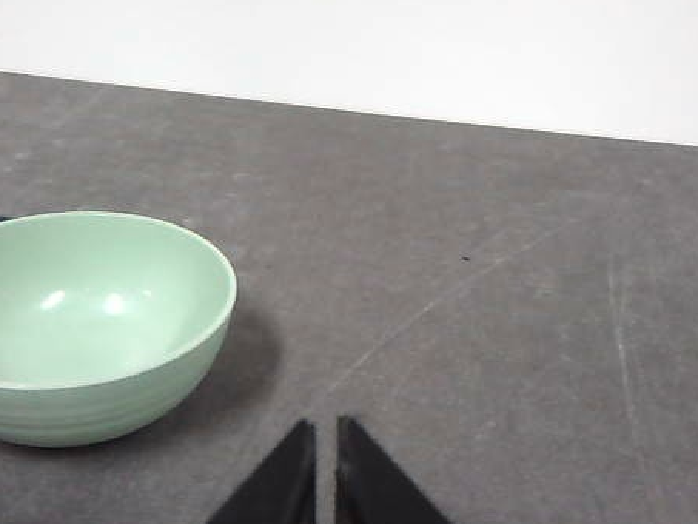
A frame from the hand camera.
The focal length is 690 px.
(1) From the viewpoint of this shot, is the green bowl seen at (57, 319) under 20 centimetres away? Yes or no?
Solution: no
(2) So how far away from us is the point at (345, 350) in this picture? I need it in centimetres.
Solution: 36.4 centimetres
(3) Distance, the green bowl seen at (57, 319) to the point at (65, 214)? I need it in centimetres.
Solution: 5.4 centimetres
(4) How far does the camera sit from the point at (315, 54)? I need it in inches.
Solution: 27.4 inches
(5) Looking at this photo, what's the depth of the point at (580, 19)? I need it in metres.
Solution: 0.674 metres
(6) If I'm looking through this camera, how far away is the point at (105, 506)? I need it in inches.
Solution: 10.3 inches
